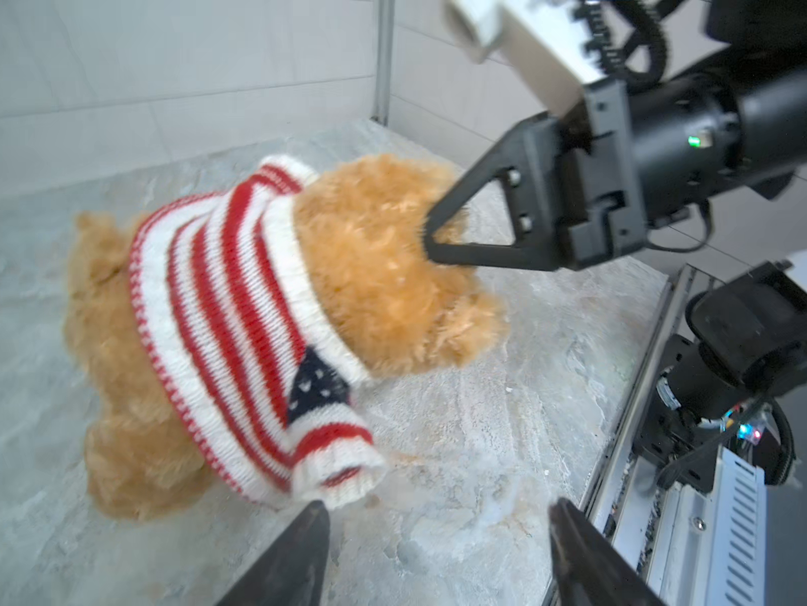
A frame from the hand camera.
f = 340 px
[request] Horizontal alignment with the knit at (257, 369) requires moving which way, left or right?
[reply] Left.
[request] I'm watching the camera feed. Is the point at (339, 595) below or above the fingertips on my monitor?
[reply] The point at (339, 595) appears below the fingertips in the picture.
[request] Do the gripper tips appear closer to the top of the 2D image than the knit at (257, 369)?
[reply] No.
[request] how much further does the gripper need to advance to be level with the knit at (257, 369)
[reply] 6.0 centimeters along the approach axis.
